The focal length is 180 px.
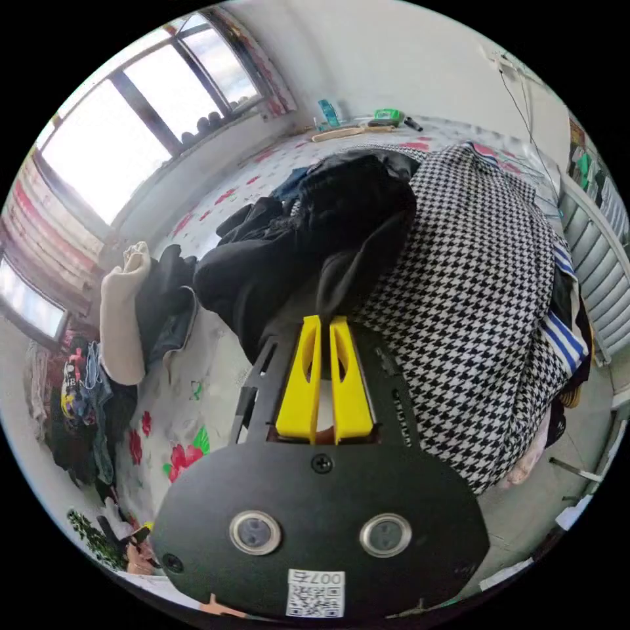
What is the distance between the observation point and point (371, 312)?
0.15 m
